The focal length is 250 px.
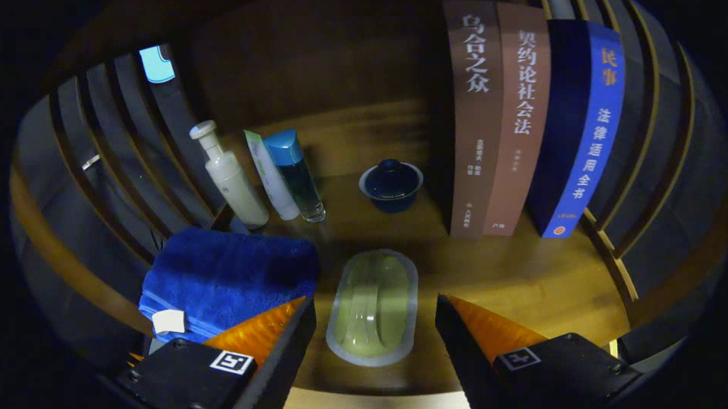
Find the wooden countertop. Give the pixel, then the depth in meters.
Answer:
(538, 284), 0.191 meters

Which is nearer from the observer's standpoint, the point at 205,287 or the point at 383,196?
the point at 205,287

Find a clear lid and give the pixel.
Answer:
(372, 306)

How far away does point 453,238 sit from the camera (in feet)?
0.87

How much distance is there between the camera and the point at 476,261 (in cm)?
23.5

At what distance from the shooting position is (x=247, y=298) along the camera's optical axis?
0.18 m

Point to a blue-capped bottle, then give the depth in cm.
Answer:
(296, 173), 27.3 cm

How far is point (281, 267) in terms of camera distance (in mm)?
207

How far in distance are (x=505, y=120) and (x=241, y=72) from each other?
349mm

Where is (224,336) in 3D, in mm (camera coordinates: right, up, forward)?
(-65, -69, 85)

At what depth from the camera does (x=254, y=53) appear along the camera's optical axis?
10.41 inches

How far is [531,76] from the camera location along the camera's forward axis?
12.3cm

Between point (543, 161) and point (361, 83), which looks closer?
point (543, 161)

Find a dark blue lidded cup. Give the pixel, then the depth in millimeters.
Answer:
(390, 185), 289 millimeters

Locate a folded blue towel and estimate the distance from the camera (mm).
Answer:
(229, 284), 194 mm

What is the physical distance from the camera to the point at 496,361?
6.2cm

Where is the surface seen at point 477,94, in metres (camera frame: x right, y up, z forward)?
(0.079, 0.089, 0.147)

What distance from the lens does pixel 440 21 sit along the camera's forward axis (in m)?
0.22

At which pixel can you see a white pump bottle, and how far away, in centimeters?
(230,176), 28.2 centimeters

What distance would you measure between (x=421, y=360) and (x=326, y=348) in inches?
3.37

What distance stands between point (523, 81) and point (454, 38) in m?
0.06

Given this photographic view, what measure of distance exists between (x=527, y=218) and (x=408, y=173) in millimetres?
163

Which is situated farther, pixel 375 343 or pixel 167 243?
pixel 167 243
